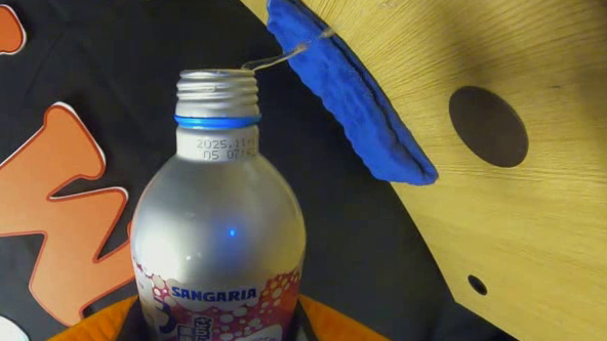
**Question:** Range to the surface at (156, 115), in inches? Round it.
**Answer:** The surface at (156, 115) has a depth from the camera of 9 inches.

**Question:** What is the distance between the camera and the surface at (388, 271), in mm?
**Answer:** From where the picture was taken, the surface at (388, 271) is about 285 millimeters away.

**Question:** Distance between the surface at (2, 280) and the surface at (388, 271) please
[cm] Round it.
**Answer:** A string stretched from the surface at (2, 280) to the surface at (388, 271) would measure 37 centimeters.

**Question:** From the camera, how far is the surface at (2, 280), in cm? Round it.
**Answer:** In this image, the depth of the surface at (2, 280) is roughly 20 centimeters.

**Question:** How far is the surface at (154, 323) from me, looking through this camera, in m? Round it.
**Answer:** The range from the camera to the surface at (154, 323) is 0.10 meters.

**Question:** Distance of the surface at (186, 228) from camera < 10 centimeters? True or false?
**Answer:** true

